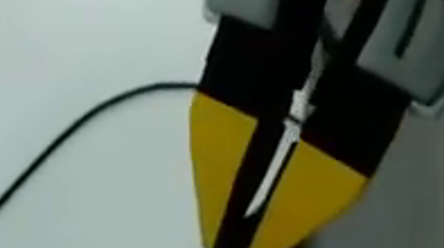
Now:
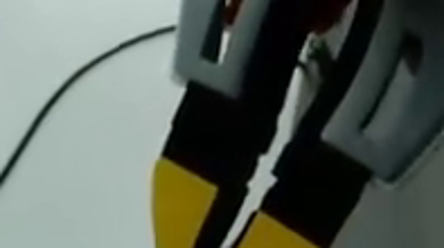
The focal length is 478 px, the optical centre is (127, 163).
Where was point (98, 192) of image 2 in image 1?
[111, 178]
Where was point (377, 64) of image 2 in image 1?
moved
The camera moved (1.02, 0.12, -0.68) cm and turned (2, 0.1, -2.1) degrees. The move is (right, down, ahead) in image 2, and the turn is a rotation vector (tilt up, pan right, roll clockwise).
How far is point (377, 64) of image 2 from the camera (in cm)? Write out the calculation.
Same point in image 1: it moved, so can't triangulate
Depth by eye: about 9.9 cm
